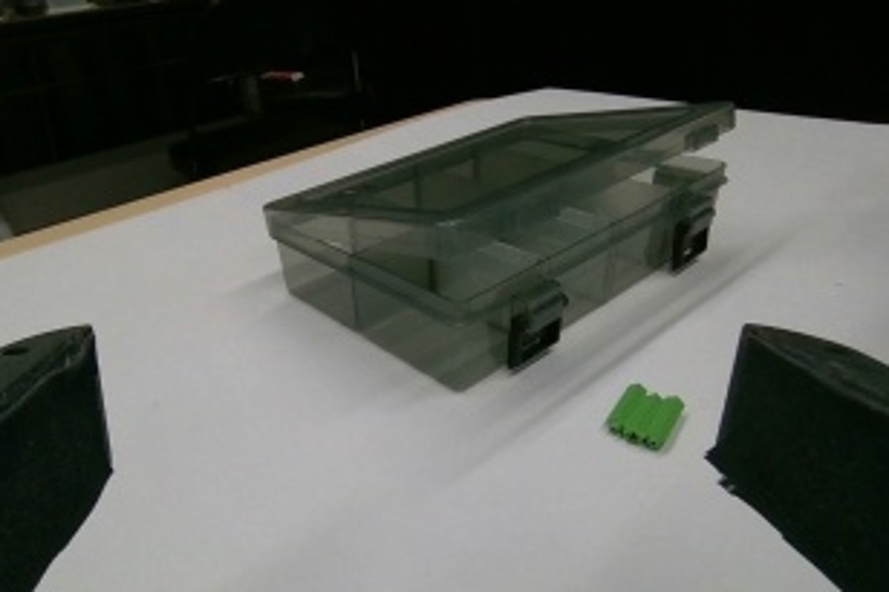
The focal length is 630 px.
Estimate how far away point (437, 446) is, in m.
0.223
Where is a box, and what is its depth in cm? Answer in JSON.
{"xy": [448, 246], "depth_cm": 21.6}
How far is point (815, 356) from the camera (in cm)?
8.0
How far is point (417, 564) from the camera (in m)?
0.182
